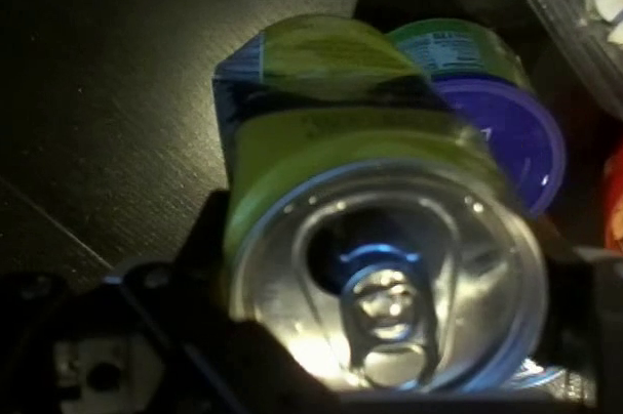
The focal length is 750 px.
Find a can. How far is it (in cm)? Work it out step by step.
Position in the image: (385, 257)
Endpoints: (229, 210), (511, 198)
Size in pixels = sqrt((511 - 229)^2 + (210 - 198)^2) = 282 px
Physical size: about 5.0 cm
Distance = focal length * physical size / size in pixels = 750 * 5.0 / 282 = 13.3 cm
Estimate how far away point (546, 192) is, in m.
0.307
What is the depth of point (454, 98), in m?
0.289
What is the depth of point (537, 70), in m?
0.350
